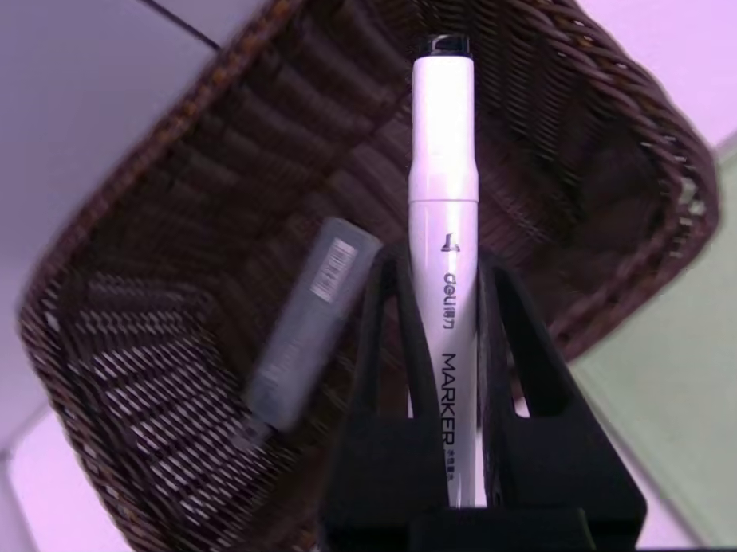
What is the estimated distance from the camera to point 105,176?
0.267m

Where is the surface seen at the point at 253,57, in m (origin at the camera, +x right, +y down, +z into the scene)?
(-0.052, -0.099, 0.237)

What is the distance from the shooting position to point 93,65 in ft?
0.713

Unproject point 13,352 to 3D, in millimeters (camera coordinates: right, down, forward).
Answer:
(-232, 50, 350)

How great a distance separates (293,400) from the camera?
30.2 centimetres

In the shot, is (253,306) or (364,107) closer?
(364,107)

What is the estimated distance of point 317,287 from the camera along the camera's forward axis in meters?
0.292

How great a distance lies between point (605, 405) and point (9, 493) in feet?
1.545

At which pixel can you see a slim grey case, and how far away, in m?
[309,327], 0.295 m

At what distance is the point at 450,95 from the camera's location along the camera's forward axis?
0.116 meters

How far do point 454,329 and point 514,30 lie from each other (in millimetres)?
140

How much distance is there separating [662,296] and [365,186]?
0.173 meters

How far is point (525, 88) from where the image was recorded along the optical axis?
227mm

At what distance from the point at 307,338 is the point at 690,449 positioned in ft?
0.673

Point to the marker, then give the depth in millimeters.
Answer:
(444, 172), 117 millimeters

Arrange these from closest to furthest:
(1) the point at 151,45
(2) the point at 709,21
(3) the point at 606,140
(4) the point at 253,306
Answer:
1. (3) the point at 606,140
2. (1) the point at 151,45
3. (2) the point at 709,21
4. (4) the point at 253,306

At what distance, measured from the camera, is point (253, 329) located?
0.334 metres

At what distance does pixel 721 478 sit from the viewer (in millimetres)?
230
